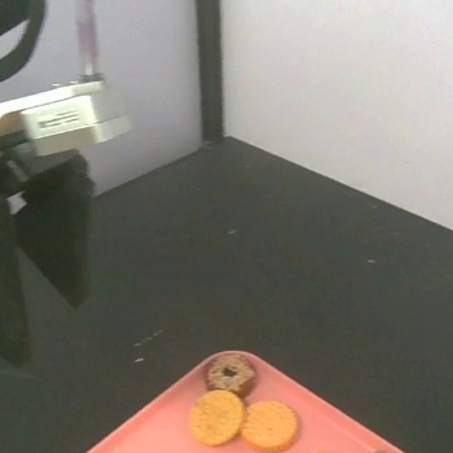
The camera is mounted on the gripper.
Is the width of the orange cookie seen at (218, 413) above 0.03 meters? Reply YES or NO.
YES
